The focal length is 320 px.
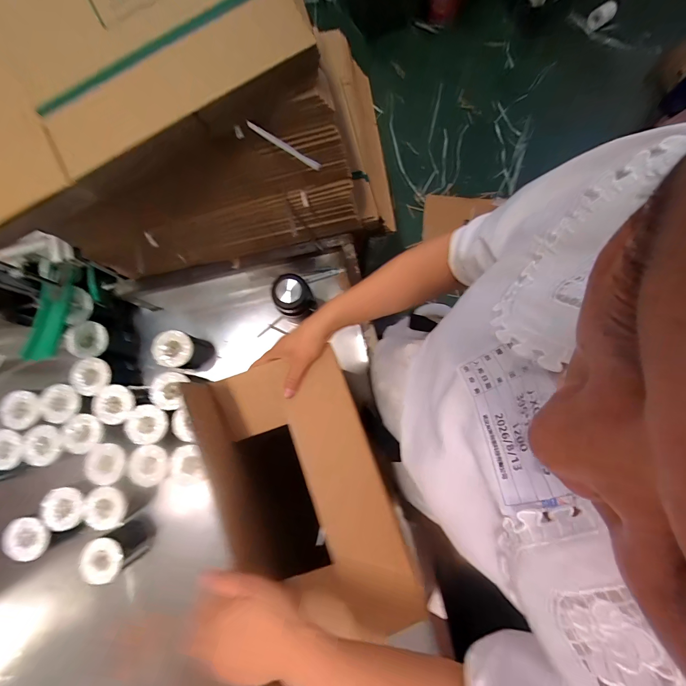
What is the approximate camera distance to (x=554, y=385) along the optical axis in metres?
0.231

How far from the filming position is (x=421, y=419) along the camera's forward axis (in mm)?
346

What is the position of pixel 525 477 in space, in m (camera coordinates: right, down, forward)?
(0.134, 0.099, 0.239)

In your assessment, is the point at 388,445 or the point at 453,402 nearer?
the point at 453,402

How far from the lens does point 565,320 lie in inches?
9.01

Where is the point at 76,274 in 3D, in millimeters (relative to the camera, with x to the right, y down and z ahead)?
(-628, -162, 763)

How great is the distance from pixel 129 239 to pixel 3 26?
0.321 metres

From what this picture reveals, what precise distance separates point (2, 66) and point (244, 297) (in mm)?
605

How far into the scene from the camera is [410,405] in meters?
0.379

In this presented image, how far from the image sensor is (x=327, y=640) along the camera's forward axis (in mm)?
328

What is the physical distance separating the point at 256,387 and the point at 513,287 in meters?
0.367

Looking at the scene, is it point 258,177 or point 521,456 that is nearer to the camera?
point 521,456

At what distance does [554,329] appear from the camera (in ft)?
0.762

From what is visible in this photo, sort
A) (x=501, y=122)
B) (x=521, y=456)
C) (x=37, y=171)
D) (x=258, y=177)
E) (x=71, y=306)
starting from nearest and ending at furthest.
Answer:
(x=521, y=456) < (x=37, y=171) < (x=258, y=177) < (x=71, y=306) < (x=501, y=122)

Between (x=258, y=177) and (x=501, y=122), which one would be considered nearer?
(x=258, y=177)

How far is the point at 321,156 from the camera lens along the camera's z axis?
1.995ft

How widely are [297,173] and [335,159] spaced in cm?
7.8

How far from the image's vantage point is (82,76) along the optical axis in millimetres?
467

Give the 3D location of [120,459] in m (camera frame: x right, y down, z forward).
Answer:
(-0.530, 0.276, 0.771)

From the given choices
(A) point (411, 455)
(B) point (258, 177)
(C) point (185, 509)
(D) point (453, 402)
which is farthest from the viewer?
(C) point (185, 509)

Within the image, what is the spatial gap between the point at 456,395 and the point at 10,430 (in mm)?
1018

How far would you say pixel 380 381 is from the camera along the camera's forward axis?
1.868 ft

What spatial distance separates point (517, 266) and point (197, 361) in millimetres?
819
